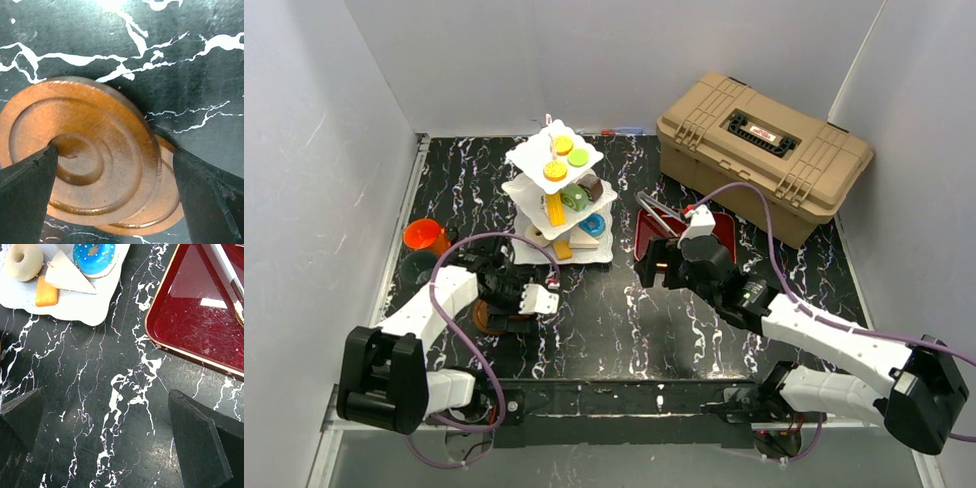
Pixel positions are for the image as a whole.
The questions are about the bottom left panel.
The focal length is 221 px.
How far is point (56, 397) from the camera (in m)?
0.329
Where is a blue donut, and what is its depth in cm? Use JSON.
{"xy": [96, 256], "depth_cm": 30.1}
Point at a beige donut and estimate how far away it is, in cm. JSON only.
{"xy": [22, 260], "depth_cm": 35.0}
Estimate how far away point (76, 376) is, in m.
0.323
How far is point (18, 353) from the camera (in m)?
0.368
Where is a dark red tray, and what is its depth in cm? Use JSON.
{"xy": [206, 325], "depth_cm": 26.9}
